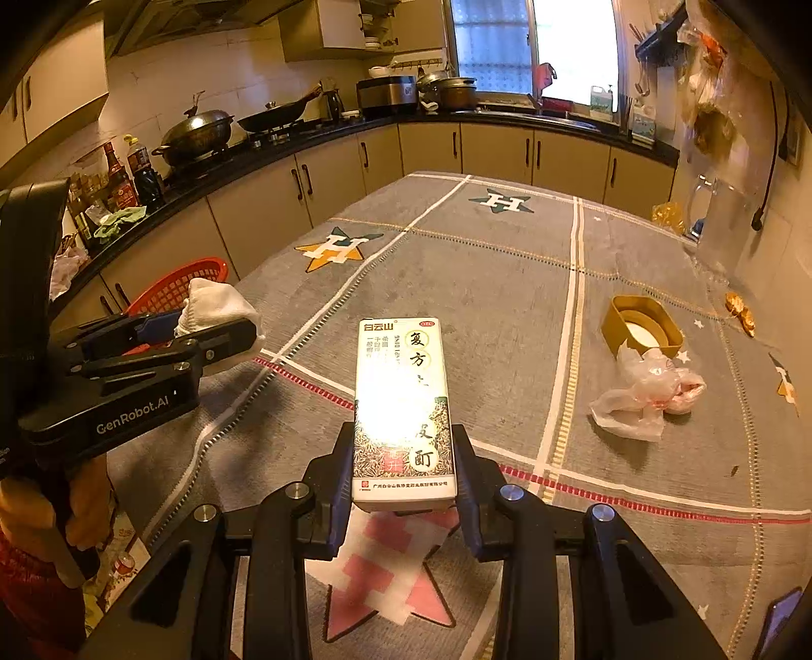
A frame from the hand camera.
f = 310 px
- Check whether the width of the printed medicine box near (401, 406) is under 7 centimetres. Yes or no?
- yes
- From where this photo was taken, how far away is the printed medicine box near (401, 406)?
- about 10.9 centimetres
